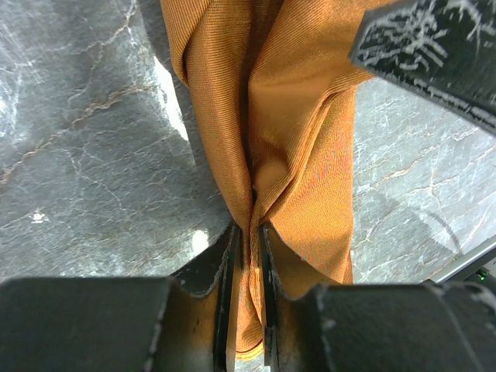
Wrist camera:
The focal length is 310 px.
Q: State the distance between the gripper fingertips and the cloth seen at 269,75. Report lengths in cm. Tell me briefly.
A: Around 7.1cm, I'd say.
